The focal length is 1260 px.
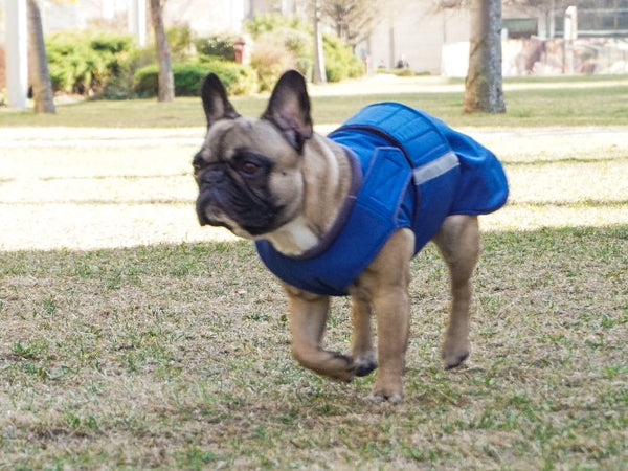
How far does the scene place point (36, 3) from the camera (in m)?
32.0

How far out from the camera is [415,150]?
5.44 m

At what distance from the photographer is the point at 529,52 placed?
257 ft

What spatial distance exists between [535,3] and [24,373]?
58788 millimetres

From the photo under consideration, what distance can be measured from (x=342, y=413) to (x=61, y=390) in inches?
54.2

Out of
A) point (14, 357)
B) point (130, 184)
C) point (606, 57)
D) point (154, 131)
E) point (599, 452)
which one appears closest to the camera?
point (599, 452)

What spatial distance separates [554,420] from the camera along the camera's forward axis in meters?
4.76

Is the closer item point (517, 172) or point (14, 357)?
point (14, 357)

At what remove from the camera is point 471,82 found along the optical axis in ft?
90.5

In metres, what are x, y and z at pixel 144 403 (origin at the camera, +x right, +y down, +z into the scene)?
(-0.71, 0.70, 5.25)

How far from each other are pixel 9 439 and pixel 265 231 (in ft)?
4.07

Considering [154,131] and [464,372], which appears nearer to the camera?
[464,372]

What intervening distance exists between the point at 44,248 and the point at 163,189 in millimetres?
4087

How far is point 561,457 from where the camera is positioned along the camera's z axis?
422 centimetres

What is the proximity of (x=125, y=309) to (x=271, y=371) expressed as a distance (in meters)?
1.94

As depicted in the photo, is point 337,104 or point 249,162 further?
point 337,104

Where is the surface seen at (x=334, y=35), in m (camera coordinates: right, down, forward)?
(1.14, -11.23, 70.44)

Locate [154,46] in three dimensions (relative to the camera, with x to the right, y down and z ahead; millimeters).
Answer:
(-6197, -7335, 48812)

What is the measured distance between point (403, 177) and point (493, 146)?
14.0 m

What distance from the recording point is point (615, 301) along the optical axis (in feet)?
24.1

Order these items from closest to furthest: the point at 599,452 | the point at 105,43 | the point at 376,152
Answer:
the point at 599,452 < the point at 376,152 < the point at 105,43

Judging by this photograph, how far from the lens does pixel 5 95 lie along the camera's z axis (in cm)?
3947

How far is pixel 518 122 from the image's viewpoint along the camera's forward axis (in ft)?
79.9
